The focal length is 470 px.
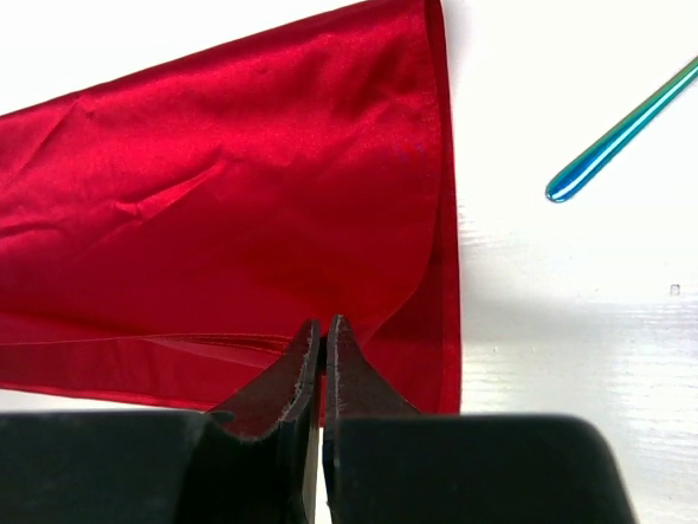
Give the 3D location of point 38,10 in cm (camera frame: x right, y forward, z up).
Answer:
(-23.9, 35.6, 19.4)

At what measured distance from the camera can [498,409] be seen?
22.6cm

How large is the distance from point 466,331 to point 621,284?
7.1 centimetres

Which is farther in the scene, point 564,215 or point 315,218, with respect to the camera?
point 315,218

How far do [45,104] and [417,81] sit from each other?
0.936 feet

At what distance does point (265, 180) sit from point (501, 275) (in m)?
0.136

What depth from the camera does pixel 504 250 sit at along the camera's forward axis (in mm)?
222

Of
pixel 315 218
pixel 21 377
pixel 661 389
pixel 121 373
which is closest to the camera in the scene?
pixel 661 389

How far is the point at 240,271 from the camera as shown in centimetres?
27.4

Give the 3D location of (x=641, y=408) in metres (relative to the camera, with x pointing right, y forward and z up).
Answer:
(0.127, 0.201, -0.064)

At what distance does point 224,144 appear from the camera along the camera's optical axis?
0.900 ft

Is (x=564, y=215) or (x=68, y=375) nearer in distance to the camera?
(x=564, y=215)

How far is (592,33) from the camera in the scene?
0.203 m

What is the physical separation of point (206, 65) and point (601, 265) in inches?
9.47

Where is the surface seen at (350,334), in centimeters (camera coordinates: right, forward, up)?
(0.0, 12.7, -2.0)

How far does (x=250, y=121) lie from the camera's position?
0.879ft

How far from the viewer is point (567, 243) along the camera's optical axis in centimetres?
21.1

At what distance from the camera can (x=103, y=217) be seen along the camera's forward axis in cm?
31.7

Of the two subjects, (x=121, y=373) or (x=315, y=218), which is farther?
(x=121, y=373)

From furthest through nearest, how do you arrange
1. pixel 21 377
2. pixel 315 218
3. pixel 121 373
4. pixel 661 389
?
pixel 21 377 → pixel 121 373 → pixel 315 218 → pixel 661 389

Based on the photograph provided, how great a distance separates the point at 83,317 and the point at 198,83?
18.8cm

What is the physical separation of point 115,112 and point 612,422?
34.0cm

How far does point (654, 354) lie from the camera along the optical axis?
7.81 inches
